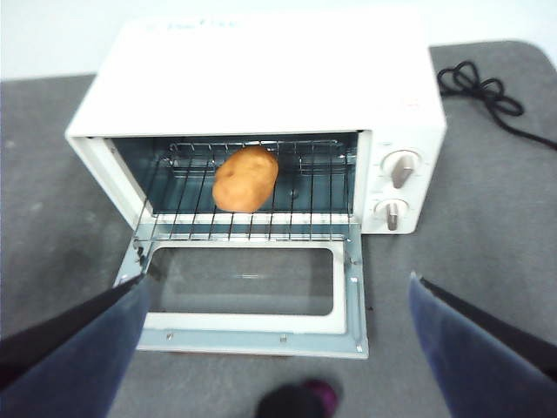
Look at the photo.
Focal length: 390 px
Need depth of the cream-white oven from the camera.
a: 416 millimetres b: 908 millimetres

a

Planning a pinch grasp on the brown-orange potato: how wide is it?
a: 132 millimetres b: 261 millimetres c: 67 millimetres

c

What's the distance between the brown-orange potato at column 245, row 179 and the cream-white oven at column 261, row 70?
a: 258 millimetres b: 53 millimetres c: 117 millimetres

c

distance camera the brown-orange potato
a: 863 millimetres b: 206 millimetres c: 421 millimetres

c

